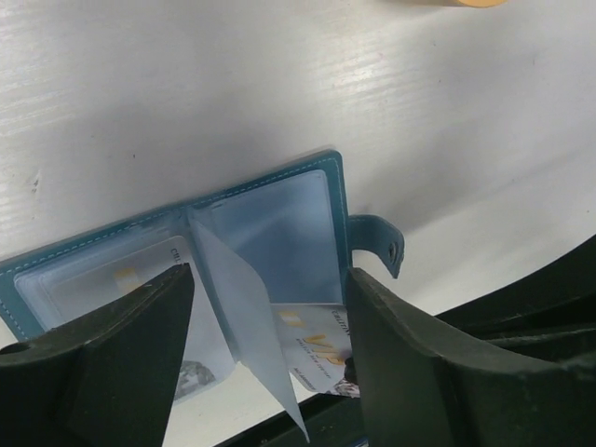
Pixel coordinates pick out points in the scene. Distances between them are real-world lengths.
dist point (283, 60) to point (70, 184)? Around 3.8 inches.
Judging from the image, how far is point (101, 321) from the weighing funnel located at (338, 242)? I can't tell, because I don't see any weighing funnel.
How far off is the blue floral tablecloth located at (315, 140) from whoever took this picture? No blue floral tablecloth in view, so I can't say.
